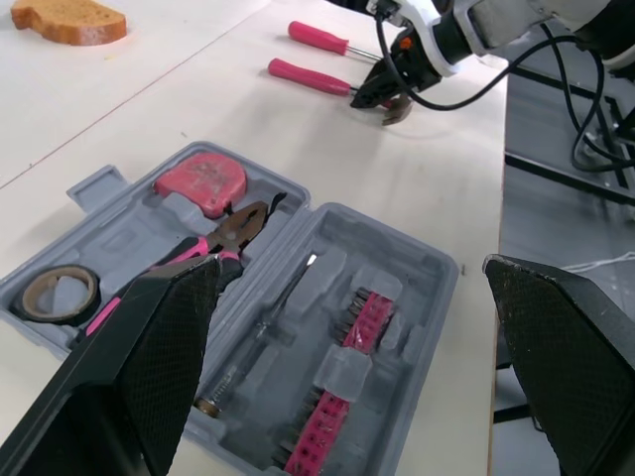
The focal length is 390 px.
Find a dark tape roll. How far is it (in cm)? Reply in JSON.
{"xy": [25, 307], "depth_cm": 22.2}
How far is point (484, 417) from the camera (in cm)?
24.0
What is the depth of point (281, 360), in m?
0.23
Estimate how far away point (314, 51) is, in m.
0.54
